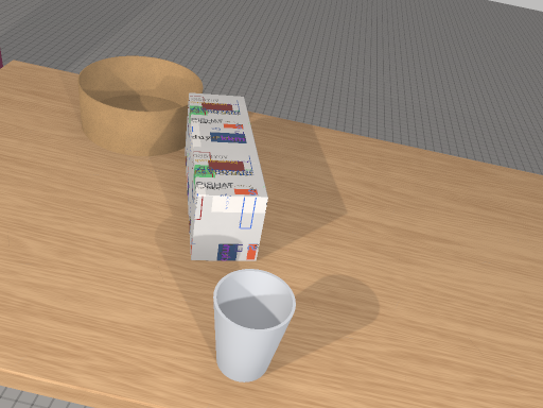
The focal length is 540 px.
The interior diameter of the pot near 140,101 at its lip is 20 cm.
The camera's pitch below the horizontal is 37 deg.
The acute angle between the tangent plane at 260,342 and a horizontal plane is 83 deg.
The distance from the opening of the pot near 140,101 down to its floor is 7 cm.
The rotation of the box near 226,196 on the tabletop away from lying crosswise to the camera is 81 deg.
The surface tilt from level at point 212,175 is 0 deg.
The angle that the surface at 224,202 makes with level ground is 89 deg.
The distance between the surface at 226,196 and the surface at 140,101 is 43 cm.
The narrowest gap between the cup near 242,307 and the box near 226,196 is 11 cm.
